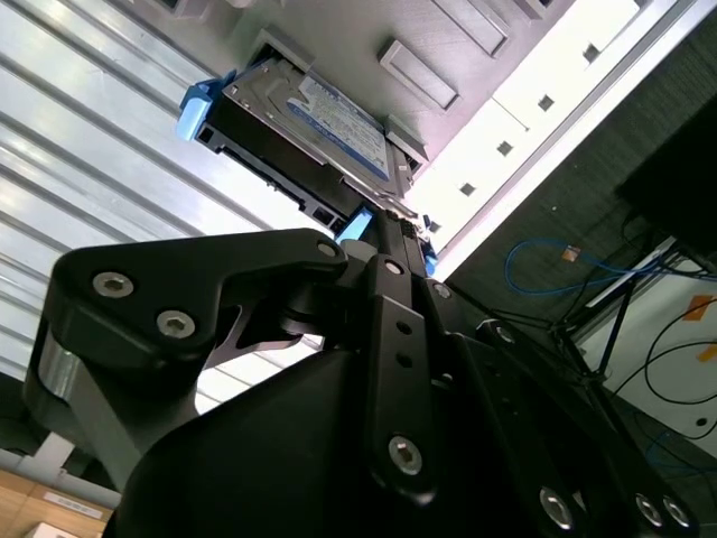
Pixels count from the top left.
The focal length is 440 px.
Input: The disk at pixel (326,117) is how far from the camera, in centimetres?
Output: 22.0 centimetres
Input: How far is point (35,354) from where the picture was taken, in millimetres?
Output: 80 millimetres
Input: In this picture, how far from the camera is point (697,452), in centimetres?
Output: 161.8 centimetres
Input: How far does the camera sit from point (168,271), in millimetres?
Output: 83 millimetres
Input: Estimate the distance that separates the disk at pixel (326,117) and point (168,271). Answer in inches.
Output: 6.2 inches
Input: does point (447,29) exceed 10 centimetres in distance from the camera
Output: Yes
